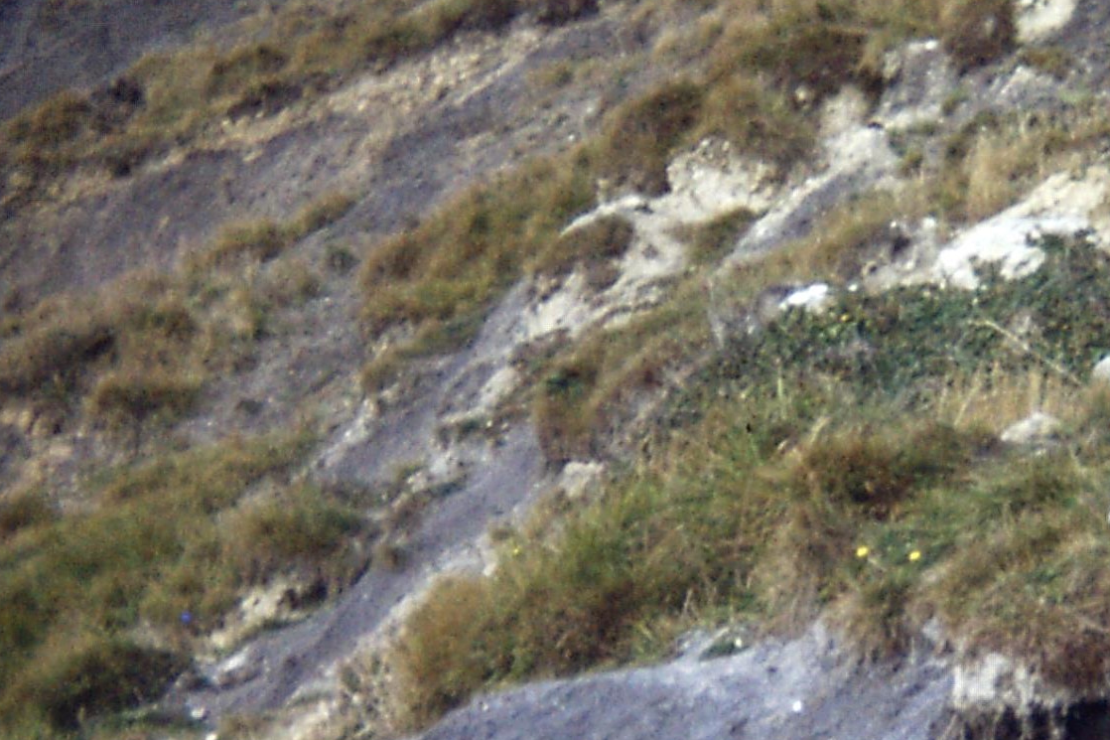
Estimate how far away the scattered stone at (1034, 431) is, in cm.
676.2
